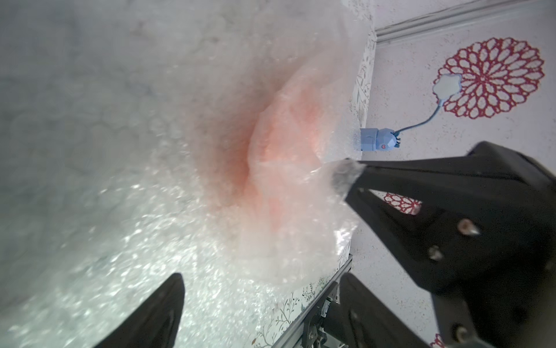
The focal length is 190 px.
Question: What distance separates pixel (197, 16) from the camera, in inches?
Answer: 5.3 inches.

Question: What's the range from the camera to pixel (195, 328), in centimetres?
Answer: 16.0 centimetres.

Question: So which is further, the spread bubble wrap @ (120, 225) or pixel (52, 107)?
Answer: The spread bubble wrap @ (120, 225).

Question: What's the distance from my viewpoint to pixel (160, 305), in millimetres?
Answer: 66 millimetres.

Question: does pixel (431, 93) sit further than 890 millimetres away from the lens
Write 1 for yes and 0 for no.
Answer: 0

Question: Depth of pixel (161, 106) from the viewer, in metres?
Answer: 0.122 metres.

